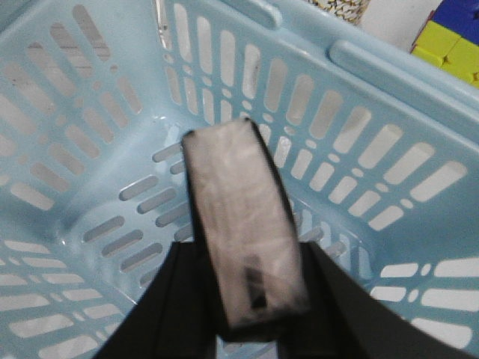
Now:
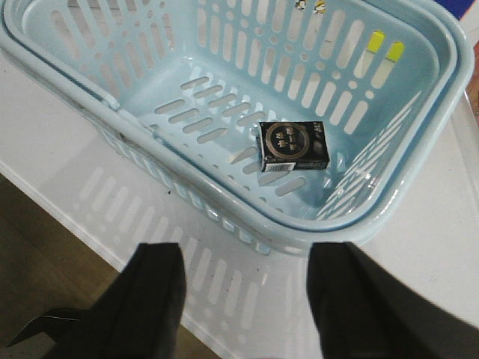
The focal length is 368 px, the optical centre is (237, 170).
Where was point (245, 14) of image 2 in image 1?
[226, 84]
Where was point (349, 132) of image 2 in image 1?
[376, 229]
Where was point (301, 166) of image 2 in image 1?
hidden
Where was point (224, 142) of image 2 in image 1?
hidden
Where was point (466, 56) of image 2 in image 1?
out of view
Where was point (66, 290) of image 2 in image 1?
hidden
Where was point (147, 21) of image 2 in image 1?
[93, 94]
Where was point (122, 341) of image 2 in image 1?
on the gripper
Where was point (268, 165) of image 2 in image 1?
hidden
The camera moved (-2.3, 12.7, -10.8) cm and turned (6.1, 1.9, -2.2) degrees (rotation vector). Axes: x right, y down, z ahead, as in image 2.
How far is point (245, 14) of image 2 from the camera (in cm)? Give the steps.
In image 1: (226, 84)
Lens distortion: small
With the camera's turn undone = (226, 84) rotated by (-6.1, -1.9, 2.2) degrees = (217, 124)
Parallax in y = 124 − 14 = 110 px
Pixels from centre = 124 − 170 = -46 px
Depth = (focal length × move down − pixels from centre × move ahead) / parallax = (368 × 12.7 − (-46) × (-10.8)) / 110 = (4673.6 − 496.8) / 110 = 4176.8 / 110 = 38.0 cm
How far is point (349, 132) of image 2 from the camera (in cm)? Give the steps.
In image 1: (376, 229)
Lens distortion: small
With the camera's turn undone = (376, 229) rotated by (-6.1, -1.9, 2.2) degrees = (362, 274)
Parallax in y = 274 − 132 = 142 px
Pixels from centre = 274 − 170 = 104 px
Depth = (focal length × move down − pixels from centre × move ahead) / parallax = (368 × 12.7 − 104 × (-10.8)) / 142 = (4673.6 − (-1123.2)) / 142 = 5796.8 / 142 = 40.8 cm
